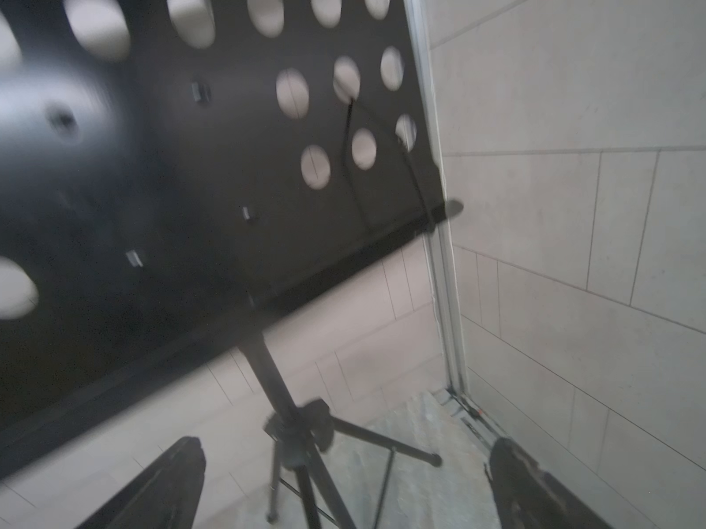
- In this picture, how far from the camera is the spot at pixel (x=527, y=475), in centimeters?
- 7.3 cm
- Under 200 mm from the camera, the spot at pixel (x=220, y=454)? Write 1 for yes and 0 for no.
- 0
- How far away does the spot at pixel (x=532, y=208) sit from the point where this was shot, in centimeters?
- 28.4 cm
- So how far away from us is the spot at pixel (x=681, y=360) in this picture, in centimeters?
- 22.2 cm
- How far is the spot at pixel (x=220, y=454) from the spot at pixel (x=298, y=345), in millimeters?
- 221 mm
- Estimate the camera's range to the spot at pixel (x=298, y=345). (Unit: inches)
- 19.3 in
